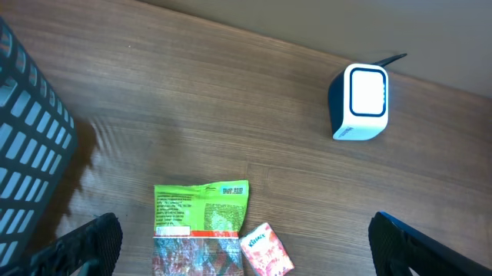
Query: please estimate depth for the red-and-white tissue packet at pixel (262, 246)
Result: 35.5 centimeters
Query: please estimate depth for the white barcode scanner at pixel (357, 92)
Result: 42.7 centimeters
Query: please estimate depth for the green snack bag at pixel (201, 211)
Result: 36.2 centimeters
Query: How much should the hand move in the plane normal to the approach direction to point right at the red-and-white tissue packet at pixel (262, 246)?
Result: Right 2.5 centimeters; down 22.3 centimeters
Query: L/R offset to the white barcode scanner at pixel (357, 92) from the tips?
Result: Right 19.3 centimeters
